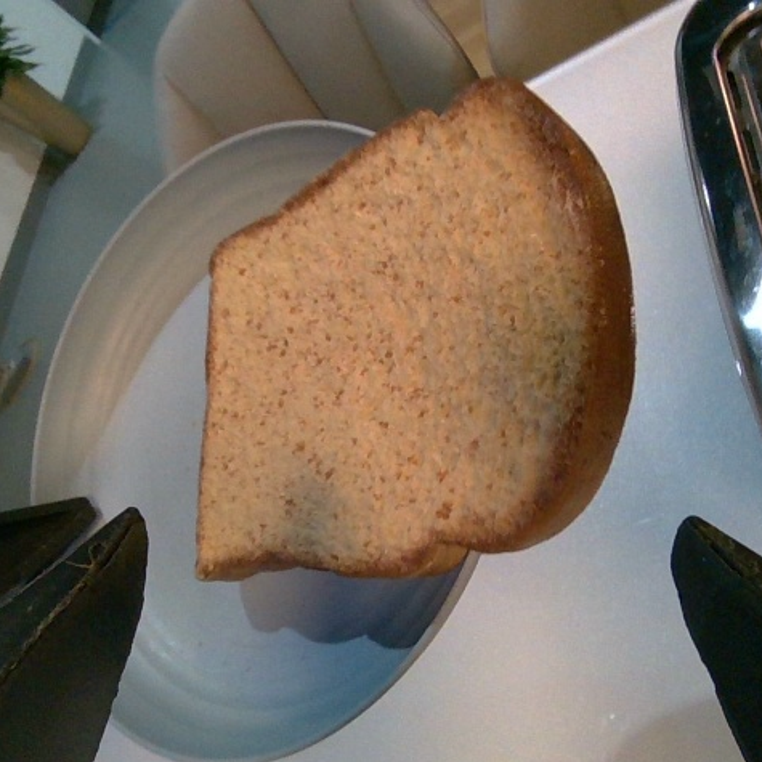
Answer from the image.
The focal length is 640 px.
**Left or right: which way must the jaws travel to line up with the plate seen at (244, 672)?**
Left

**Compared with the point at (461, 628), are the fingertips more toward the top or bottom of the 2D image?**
Top

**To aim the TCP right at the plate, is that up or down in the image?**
Down

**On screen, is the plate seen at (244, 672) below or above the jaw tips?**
Below

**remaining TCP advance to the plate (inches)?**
About 2.0 inches

